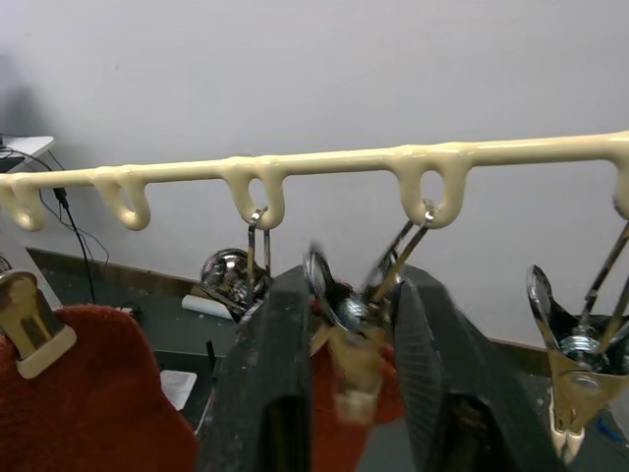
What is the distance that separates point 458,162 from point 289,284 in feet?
0.154

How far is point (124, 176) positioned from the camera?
0.107m

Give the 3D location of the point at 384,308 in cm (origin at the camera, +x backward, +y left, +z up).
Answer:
(-9.3, -1.7, -1.8)

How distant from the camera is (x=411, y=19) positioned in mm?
661

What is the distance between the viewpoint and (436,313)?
7.6cm

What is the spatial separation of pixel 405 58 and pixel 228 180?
69.5 cm

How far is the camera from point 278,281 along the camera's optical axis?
0.086m

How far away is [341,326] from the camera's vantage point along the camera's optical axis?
0.099 metres

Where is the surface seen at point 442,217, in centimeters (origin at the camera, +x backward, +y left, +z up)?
(-9.4, -3.1, 0.4)

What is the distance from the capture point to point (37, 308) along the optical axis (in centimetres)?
12.3

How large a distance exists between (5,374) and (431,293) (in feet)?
0.432

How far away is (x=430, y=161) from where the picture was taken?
87 mm

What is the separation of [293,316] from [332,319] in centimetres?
2.7

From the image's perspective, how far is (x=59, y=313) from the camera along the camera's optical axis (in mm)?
131
